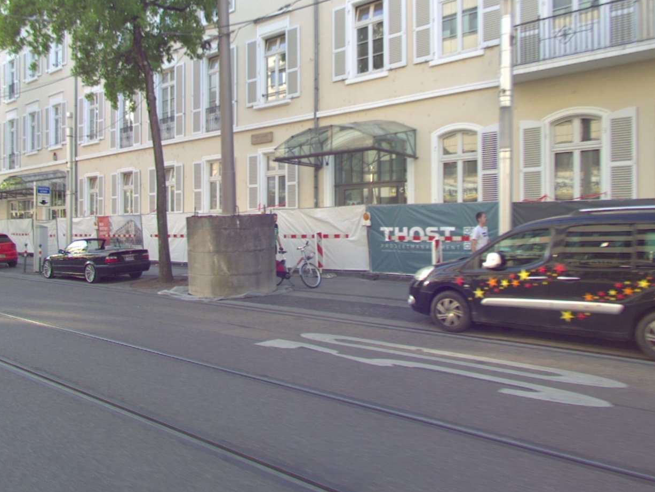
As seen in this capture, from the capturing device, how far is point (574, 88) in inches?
488

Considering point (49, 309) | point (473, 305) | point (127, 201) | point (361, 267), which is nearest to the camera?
point (473, 305)

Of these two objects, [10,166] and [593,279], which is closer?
[593,279]

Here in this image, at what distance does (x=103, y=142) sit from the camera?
2376 cm

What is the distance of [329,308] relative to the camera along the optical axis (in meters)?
10.6

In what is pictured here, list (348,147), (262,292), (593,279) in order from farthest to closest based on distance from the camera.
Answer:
(348,147) → (262,292) → (593,279)

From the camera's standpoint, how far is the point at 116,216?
2316 cm

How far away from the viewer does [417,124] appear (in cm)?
1456

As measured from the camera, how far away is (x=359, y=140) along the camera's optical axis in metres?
15.8

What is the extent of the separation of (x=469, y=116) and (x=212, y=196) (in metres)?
10.1

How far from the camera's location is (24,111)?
28.6 meters

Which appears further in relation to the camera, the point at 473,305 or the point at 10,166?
the point at 10,166

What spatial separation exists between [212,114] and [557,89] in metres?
12.0

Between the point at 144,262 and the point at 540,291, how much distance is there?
1145 centimetres

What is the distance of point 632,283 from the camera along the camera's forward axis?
22.9 feet

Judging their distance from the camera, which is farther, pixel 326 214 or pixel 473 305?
pixel 326 214

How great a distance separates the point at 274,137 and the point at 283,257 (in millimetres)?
5444

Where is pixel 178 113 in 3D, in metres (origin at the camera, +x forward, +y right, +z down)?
(20.40, -5.91, -5.09)

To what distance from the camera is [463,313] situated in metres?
8.35

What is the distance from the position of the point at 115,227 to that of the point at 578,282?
62.0 feet

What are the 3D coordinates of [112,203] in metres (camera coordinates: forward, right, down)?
(23.35, -9.79, -1.88)

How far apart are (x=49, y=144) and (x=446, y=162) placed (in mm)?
22065

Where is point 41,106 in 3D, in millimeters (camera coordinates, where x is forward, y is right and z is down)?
(27349, -15614, -7417)
